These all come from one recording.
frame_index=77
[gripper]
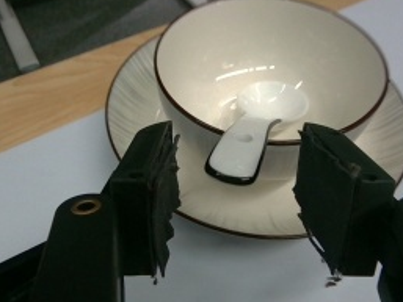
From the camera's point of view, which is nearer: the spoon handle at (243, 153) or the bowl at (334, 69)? The spoon handle, it seems.
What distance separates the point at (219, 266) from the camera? 17.7 centimetres or so.
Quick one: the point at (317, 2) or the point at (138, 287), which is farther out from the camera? It's the point at (317, 2).
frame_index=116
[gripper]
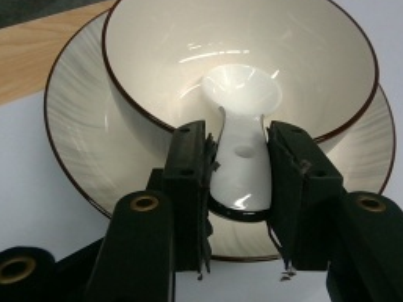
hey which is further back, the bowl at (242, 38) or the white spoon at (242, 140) The bowl is the farther one.
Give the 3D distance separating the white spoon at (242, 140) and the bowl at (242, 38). 9.5 centimetres or so.
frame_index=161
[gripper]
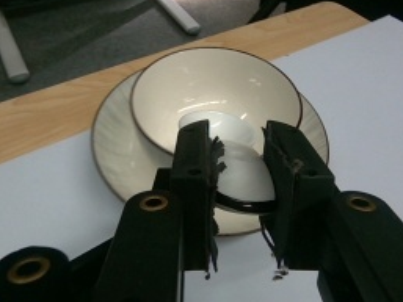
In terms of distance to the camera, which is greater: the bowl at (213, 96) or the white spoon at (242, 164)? The bowl is deeper.
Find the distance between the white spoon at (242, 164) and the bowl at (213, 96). Straight line: 17.6 centimetres.
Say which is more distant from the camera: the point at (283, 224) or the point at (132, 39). The farther one is the point at (132, 39).
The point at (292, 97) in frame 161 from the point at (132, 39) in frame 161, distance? 138.4 centimetres
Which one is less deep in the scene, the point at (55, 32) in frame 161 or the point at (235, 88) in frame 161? The nearer one is the point at (235, 88) in frame 161.
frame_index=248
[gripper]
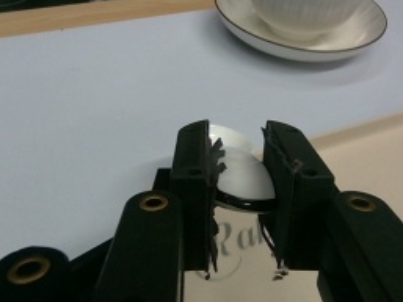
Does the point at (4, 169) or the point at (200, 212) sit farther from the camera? It's the point at (4, 169).
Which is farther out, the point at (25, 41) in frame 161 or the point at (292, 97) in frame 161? The point at (25, 41) in frame 161 is deeper.
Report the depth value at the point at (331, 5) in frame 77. The depth is 37.4 centimetres.
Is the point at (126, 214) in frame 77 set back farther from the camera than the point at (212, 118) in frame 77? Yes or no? no
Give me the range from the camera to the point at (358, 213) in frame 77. 7.4 centimetres.
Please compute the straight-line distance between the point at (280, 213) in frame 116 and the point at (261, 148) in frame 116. About 2.3 centimetres.
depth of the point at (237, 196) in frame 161 About 9.2 centimetres from the camera.
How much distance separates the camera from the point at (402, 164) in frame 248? Roughly 25.2 centimetres from the viewpoint.
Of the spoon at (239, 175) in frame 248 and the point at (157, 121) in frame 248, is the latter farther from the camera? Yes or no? yes
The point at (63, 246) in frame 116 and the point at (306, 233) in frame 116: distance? About 11.9 centimetres.
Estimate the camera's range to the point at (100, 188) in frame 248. Approximately 22.8 centimetres.
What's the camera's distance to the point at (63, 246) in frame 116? Roughly 15.8 centimetres from the viewpoint.
